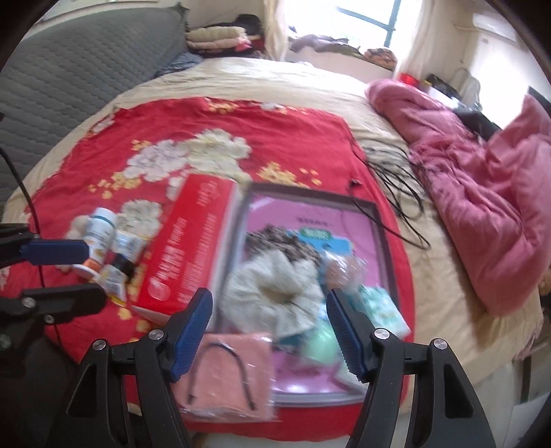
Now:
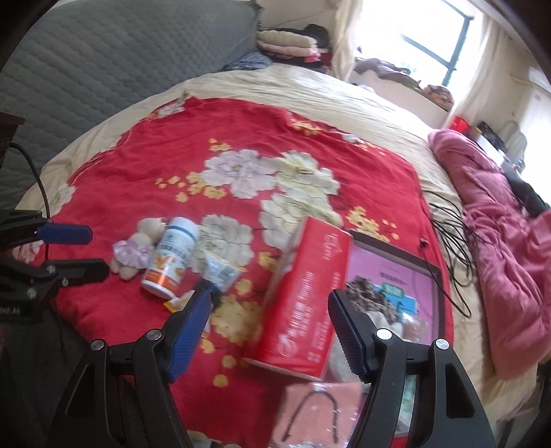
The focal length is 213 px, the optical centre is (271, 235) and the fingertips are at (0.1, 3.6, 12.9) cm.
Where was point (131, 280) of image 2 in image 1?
[70, 271]
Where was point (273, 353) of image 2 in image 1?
[147, 297]
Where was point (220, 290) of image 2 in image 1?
[129, 260]
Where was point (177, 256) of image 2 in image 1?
[95, 239]
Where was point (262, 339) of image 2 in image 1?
[142, 287]
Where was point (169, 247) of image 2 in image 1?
[89, 233]
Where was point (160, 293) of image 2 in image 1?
[86, 273]
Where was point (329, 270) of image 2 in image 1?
[204, 214]
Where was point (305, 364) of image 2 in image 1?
[178, 307]
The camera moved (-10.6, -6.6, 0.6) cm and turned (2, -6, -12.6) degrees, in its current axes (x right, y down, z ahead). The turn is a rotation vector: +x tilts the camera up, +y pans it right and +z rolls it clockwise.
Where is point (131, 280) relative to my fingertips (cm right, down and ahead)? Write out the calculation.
Same point in image 1: (70, 271)
Lens distortion: too large to triangulate
Depth by eye: about 24.8 cm
Right of the camera: about -19.7 cm
Down from the camera: about 6.2 cm
Offset = (right, down, depth) - fingertips = (-19.7, 6.2, 24.8) - (0.1, 3.6, 12.9) = (-19.8, 2.6, 11.9) cm
If I closed now, would that point be between the fingertips? no
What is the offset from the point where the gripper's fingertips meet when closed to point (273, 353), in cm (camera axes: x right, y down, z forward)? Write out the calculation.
Same point in image 1: (147, 297)
Lens distortion: too large to triangulate
Depth by eye: about 16.6 cm
Right of the camera: about 0.2 cm
Down from the camera: about 10.3 cm
Offset = (right, down, depth) - fingertips = (0.2, 10.3, 16.6) - (0.1, 3.6, 12.9) = (0.1, 6.7, 3.7) cm
If I closed now, would that point be between the fingertips? no
